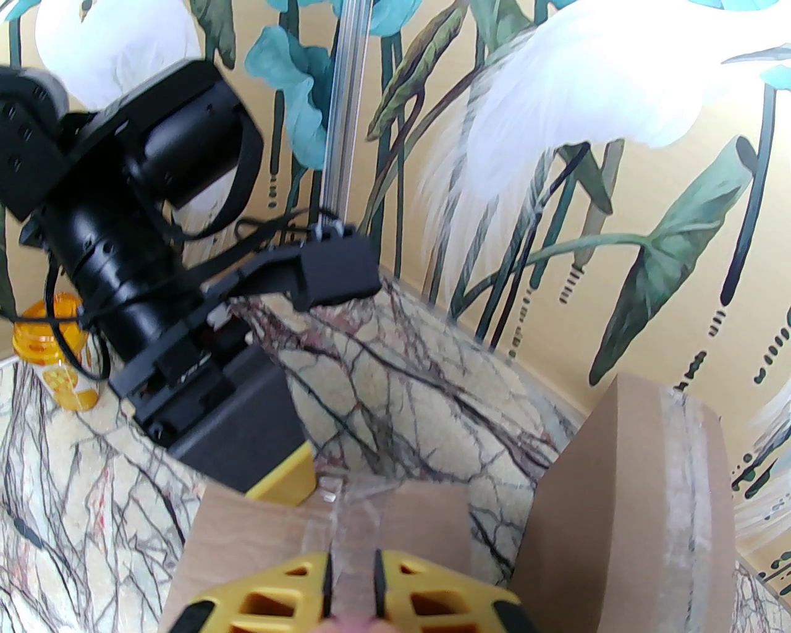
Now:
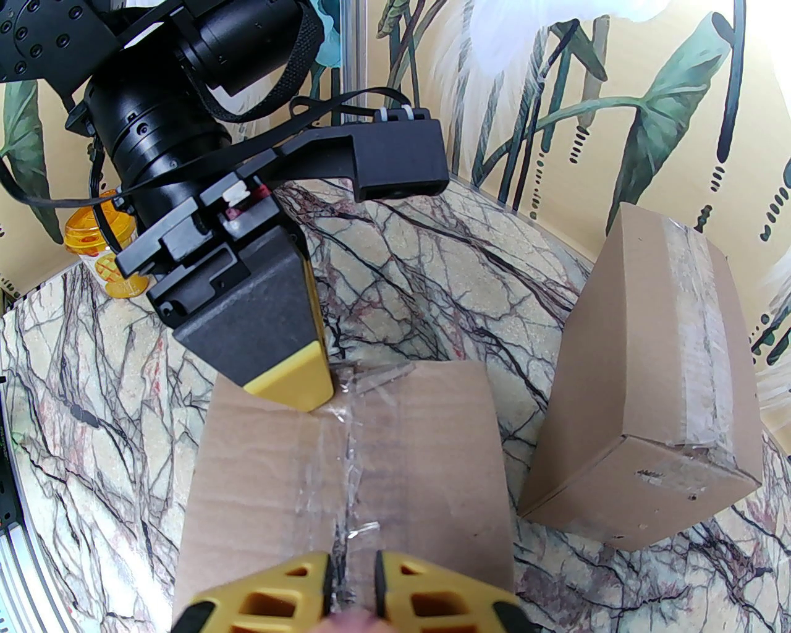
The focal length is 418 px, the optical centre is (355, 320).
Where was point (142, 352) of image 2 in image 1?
[87, 478]
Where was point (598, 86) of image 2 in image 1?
[601, 220]
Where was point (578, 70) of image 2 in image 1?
[582, 200]
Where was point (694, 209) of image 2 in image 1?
[687, 355]
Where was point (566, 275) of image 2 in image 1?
[543, 425]
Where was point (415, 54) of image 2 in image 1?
[404, 164]
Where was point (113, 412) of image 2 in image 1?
[56, 537]
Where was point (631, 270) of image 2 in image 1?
[623, 466]
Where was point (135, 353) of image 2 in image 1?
[79, 477]
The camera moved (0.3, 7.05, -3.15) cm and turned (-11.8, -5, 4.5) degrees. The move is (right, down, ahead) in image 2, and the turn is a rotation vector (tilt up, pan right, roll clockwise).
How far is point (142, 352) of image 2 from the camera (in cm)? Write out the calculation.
In image 1: (87, 478)
Lens distortion: too large to triangulate
Depth by eye: about 39.9 cm
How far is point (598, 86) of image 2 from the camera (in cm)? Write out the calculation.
In image 1: (601, 220)
Lens distortion: too large to triangulate
Depth by eye: about 36.3 cm
